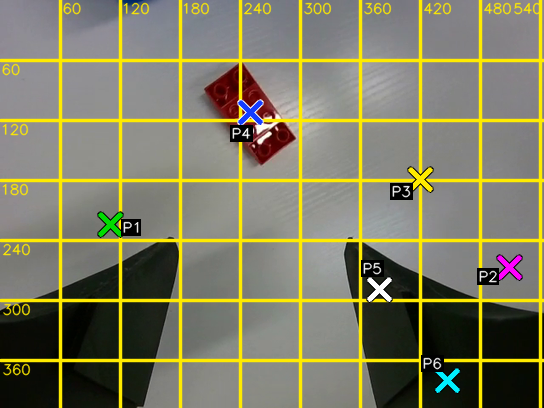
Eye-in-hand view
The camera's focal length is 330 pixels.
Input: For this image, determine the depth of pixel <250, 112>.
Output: around 22.8cm
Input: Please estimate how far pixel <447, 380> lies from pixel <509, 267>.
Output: around 29.9cm
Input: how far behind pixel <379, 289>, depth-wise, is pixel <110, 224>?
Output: around 13.4cm
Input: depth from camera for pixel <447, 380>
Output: around 6.6cm
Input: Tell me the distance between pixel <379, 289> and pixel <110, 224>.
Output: around 20.1cm
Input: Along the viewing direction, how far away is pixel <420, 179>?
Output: around 27.7cm
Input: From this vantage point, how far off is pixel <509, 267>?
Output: around 30.3cm
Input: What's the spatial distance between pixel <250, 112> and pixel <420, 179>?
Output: around 15.2cm
